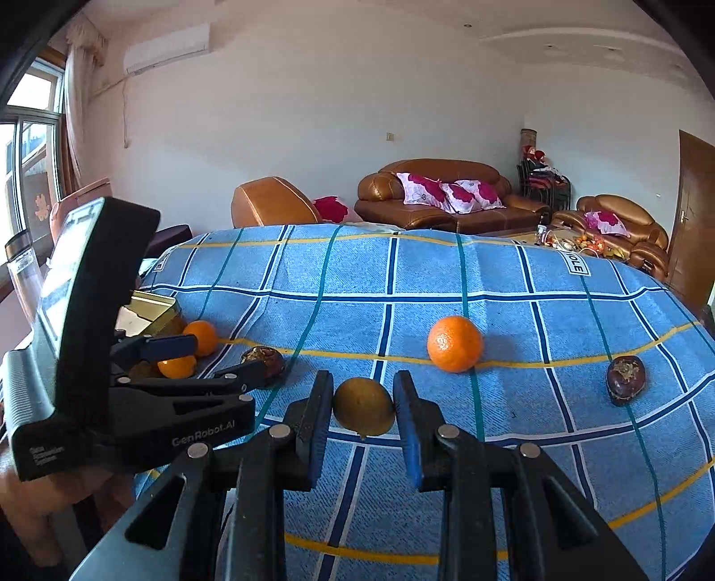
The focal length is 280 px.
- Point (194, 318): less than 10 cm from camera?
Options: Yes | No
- No
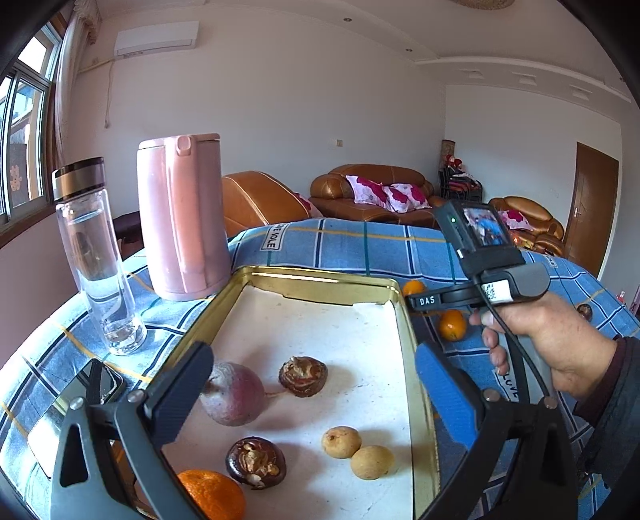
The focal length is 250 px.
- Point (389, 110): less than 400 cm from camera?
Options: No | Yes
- Yes
